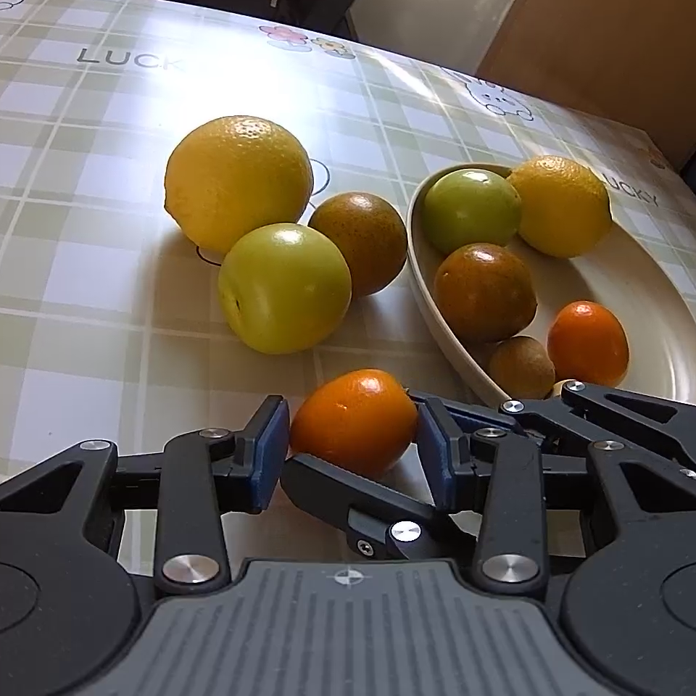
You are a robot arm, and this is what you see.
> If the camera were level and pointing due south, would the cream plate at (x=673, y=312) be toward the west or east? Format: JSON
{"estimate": "west"}
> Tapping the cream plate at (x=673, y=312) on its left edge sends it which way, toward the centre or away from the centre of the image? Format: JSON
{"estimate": "away from the centre"}
